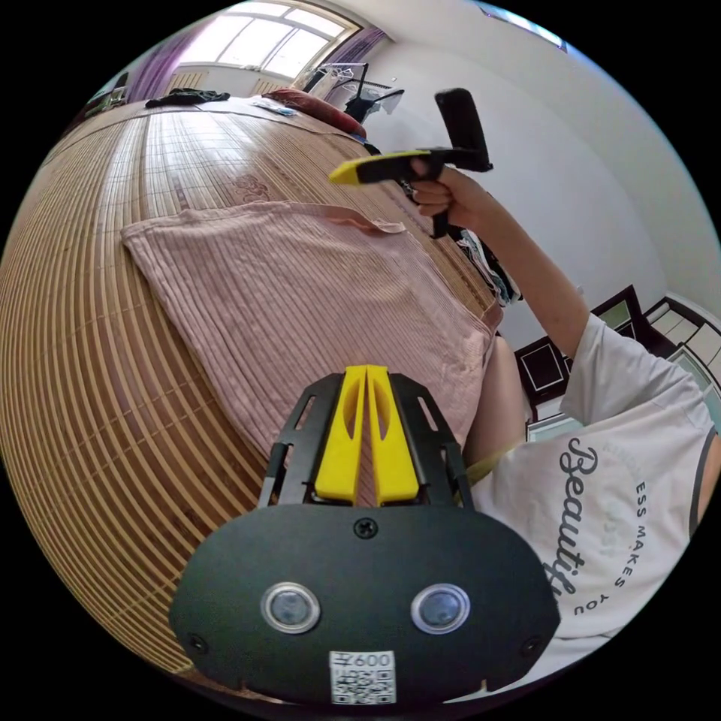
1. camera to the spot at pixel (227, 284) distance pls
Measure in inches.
~7.2 inches
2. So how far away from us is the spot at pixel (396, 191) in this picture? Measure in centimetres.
~69.5 centimetres
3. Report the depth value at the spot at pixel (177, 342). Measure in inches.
~5.6 inches
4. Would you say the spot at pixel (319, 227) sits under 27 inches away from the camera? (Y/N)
Y
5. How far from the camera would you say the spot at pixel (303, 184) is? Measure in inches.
~13.2 inches
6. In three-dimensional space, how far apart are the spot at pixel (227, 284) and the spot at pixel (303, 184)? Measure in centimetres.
~34.1 centimetres
